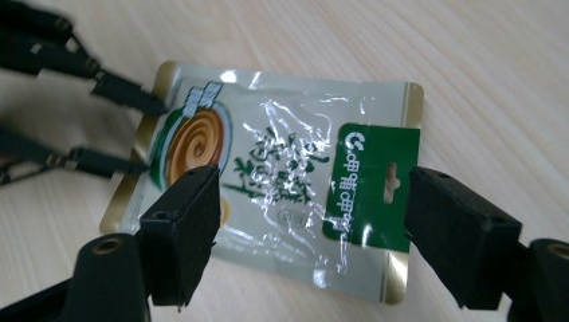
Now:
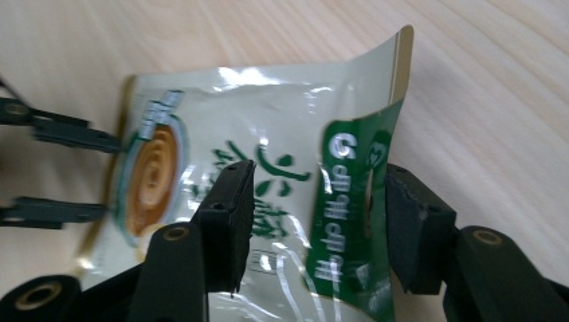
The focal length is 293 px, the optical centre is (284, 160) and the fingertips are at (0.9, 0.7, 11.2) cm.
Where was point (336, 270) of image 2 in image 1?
[348, 222]
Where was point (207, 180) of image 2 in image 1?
[249, 155]
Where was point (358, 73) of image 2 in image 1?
[369, 93]
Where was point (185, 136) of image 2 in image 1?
[230, 119]
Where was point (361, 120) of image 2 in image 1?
[372, 126]
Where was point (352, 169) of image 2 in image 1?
[361, 157]
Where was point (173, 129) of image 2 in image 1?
[219, 113]
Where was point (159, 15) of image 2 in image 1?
[198, 21]
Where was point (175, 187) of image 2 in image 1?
[220, 157]
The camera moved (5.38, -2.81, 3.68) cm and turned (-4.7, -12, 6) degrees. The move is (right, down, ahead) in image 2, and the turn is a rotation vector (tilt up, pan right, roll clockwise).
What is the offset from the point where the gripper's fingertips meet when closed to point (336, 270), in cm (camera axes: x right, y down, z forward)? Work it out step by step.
Match in image 1: (348, 222)
Lens distortion: small
Without the rotation = (348, 222) rotated by (4.7, 12, -6) degrees = (420, 190)
Disparity in x = 420 - 336 = 84 px
Pixels from centre = 420 - 284 = 136 px
Depth = (focal length * move right - pixels from centre * move ahead) / disparity = (293 * 5.38 - 136 * 3.68) / 84 = (1576.34 - 500.48) / 84 = 1075.86 / 84 = 12.8 cm
Right of the camera = (x - centre x) * depth / focal length = (336 - 284) * 12.8 / 293 = 2.3 cm
Down from the camera = (y - centre y) * depth / focal length = (270 - 160) * 12.8 / 293 = 4.8 cm
Offset = (right, down, depth) - fingertips = (2.3, 4.8, 12.8) - (0.9, 0.7, 11.2) = (1.4, 4.1, 1.6) cm
Would the fingertips close on that exact spot? no
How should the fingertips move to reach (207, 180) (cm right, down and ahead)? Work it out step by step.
Match in image 1: (249, 155)
Lens distortion: small
Without the rotation = (249, 155) rotated by (4.7, 12, -6) degrees = (309, 131)
Disparity in x = 309 - 207 = 102 px
Pixels from centre = 309 - 284 = 25 px
Depth = (focal length * move right - pixels from centre * move ahead) / disparity = (293 * 5.38 - 25 * 3.68) / 102 = (1576.34 - 92) / 102 = 1484.34 / 102 = 14.6 cm
Right of the camera = (x - centre x) * depth / focal length = (207 - 284) * 14.6 / 293 = -3.8 cm
Down from the camera = (y - centre y) * depth / focal length = (180 - 160) * 14.6 / 293 = 1.0 cm
Offset = (right, down, depth) - fingertips = (-3.8, 1.0, 14.6) - (0.9, 0.7, 11.2) = (-4.7, 0.3, 3.4) cm
Would the fingertips close on that exact spot? no
